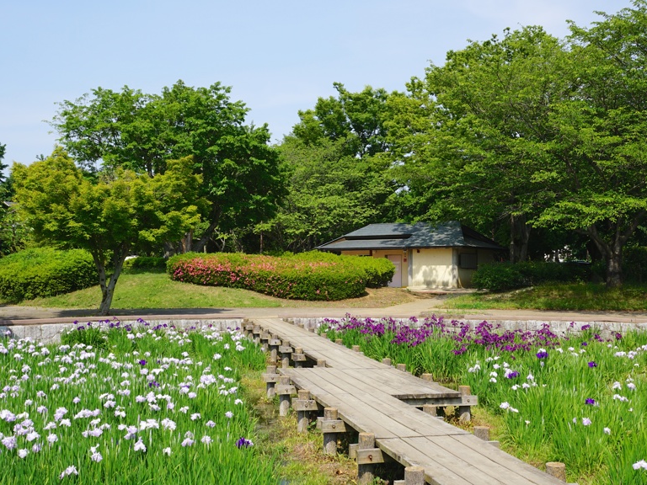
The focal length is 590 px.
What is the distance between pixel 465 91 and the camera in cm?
2383

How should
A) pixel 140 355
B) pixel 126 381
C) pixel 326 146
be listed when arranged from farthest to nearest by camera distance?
pixel 326 146, pixel 140 355, pixel 126 381

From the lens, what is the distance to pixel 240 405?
19.7ft

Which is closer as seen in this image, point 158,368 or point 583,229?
point 158,368

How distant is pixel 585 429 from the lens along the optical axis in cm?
488

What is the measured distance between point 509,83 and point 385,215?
19540 mm

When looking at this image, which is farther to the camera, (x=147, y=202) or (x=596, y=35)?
(x=596, y=35)

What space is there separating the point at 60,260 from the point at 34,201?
910cm

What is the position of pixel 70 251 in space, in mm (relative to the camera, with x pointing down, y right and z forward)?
(377, -10804, 24936)

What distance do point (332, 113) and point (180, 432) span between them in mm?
46351

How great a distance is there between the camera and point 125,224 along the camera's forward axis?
15.9m

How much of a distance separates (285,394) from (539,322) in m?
7.91

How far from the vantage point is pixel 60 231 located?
1555cm

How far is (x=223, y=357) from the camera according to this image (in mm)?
8761

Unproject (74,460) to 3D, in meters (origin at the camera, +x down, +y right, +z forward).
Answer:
(1.50, -1.72, 4.03)

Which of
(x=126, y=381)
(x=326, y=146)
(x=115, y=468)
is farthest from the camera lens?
(x=326, y=146)

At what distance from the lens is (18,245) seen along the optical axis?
33.7 m

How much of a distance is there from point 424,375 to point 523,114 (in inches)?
711

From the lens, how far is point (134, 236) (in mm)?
16219

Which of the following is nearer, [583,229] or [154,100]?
[583,229]

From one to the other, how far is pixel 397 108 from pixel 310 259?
1853 cm

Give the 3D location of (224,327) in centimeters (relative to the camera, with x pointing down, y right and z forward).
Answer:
(192, -225, 1328)

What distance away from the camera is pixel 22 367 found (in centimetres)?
694
